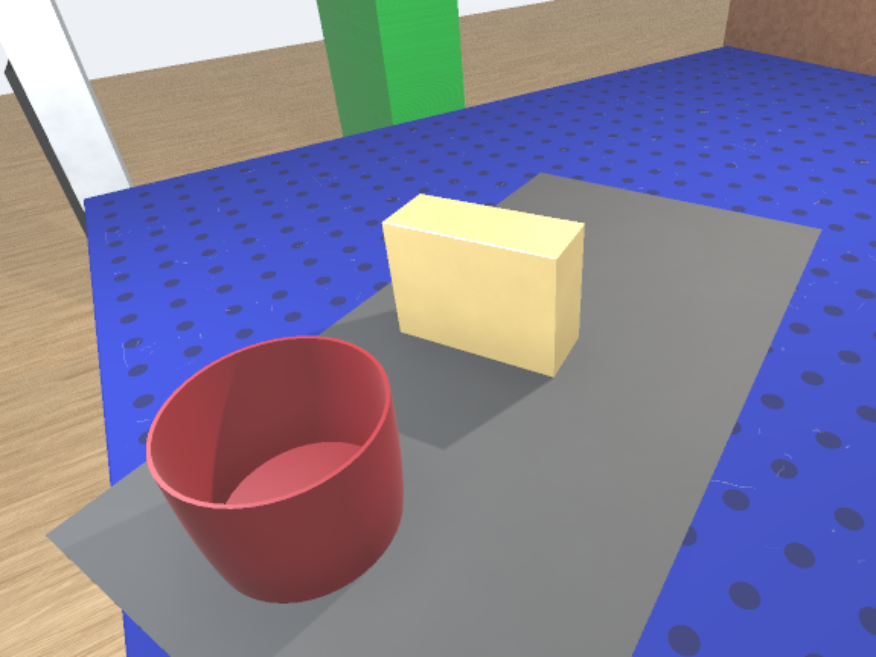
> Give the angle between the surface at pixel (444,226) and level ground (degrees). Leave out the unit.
1
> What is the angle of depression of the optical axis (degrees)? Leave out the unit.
37
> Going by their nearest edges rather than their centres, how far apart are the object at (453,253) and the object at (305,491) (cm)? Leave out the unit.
11.8
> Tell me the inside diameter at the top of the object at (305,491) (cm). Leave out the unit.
12.5
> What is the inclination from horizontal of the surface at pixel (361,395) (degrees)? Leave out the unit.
88
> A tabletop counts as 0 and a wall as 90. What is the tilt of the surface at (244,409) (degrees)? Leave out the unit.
88
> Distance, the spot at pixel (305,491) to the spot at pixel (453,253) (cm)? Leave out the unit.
22.2
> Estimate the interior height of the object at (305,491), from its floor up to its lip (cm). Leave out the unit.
9.1
